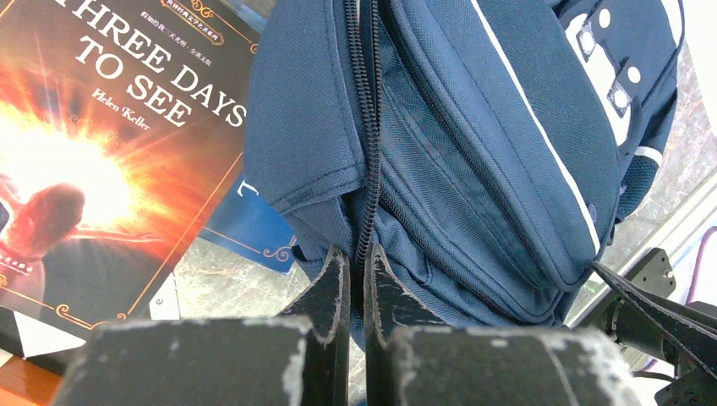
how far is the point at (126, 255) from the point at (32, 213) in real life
2 in
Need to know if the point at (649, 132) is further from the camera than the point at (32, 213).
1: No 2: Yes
2
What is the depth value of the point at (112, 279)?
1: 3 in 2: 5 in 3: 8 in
3
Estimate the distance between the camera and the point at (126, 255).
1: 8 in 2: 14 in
1
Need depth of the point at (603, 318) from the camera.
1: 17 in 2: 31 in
1
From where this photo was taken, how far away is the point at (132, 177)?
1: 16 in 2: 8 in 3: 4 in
2
